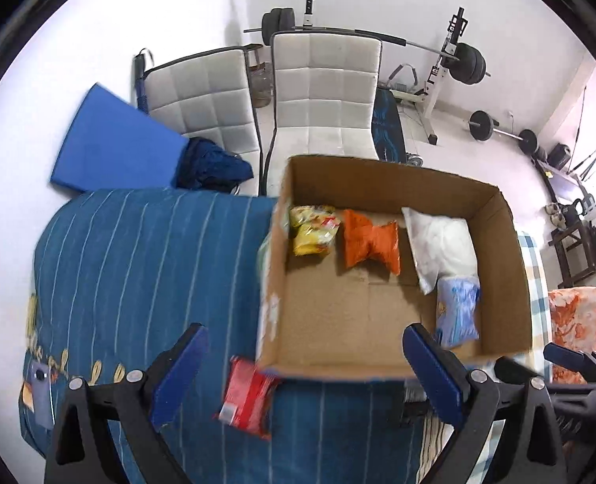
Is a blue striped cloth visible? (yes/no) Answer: Yes.
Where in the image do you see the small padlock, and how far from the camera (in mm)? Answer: This image doesn't seem to have a small padlock in it.
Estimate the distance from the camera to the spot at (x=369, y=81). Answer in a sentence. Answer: I'd say 745 millimeters.
